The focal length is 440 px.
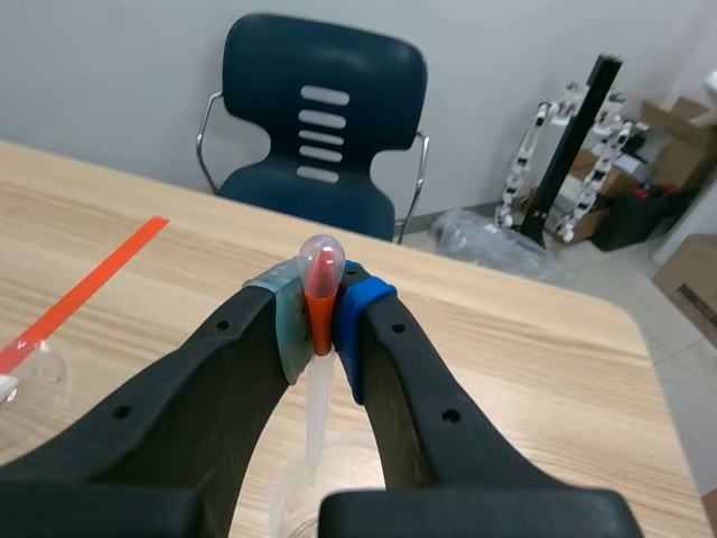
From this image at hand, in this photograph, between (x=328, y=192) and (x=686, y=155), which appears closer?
(x=328, y=192)

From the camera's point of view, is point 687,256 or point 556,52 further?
point 687,256

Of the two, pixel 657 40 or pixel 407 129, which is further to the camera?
pixel 657 40

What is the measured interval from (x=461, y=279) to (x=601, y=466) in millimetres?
213

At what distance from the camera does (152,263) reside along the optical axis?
16.75 inches

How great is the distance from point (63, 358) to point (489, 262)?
4.547 ft

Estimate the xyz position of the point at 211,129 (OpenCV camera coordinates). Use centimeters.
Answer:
(-39.3, -34.9, 111.3)

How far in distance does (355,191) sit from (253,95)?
0.322m

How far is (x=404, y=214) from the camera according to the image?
1.638 m

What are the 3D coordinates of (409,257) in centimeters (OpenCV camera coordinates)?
(4.9, -1.0, 48.9)

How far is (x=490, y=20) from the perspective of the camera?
1.284m

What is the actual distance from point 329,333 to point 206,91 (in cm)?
110.7

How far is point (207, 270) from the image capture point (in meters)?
0.430

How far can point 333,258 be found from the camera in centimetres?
10.4

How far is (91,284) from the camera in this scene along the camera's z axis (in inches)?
15.58

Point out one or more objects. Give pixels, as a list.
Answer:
- beaker (288, 503)

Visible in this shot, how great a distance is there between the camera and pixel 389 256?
485mm

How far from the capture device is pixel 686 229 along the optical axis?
173.9 centimetres
